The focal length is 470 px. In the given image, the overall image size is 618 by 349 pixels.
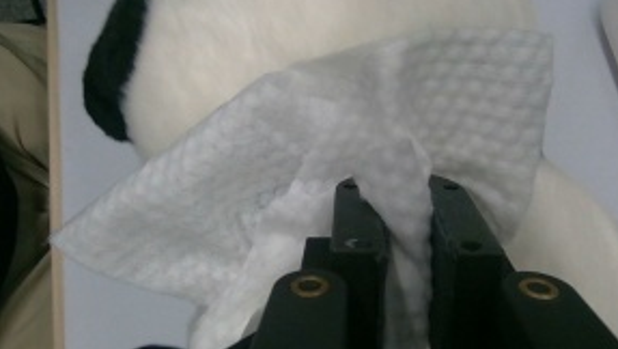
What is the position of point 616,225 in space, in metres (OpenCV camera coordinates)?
(0.152, 0.025, 0.218)

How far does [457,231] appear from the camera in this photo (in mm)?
77

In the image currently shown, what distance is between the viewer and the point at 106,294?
0.21 metres

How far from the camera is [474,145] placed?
109mm

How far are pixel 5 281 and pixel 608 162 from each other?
1.232ft

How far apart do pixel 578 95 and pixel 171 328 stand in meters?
0.24

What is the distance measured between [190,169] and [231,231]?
21 millimetres

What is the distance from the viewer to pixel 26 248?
34.2 cm

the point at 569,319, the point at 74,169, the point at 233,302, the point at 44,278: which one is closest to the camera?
the point at 569,319

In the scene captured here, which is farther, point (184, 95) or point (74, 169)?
point (74, 169)

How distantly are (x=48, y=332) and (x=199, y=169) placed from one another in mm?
279

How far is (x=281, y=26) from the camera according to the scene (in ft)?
0.36

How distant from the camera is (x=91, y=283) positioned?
21.4 centimetres

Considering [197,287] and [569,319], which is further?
[197,287]

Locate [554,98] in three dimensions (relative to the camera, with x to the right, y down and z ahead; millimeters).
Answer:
(136, -42, 248)

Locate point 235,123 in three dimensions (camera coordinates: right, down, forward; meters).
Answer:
(-0.015, -0.010, 0.096)

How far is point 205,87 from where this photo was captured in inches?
4.33

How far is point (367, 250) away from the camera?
0.07 metres

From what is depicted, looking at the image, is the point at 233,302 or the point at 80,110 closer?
the point at 233,302

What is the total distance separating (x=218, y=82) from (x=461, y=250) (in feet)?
0.22

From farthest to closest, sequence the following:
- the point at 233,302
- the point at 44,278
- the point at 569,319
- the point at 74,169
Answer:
1. the point at 44,278
2. the point at 74,169
3. the point at 233,302
4. the point at 569,319

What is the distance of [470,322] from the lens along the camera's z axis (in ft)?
0.24

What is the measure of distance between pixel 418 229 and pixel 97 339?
17.2 cm
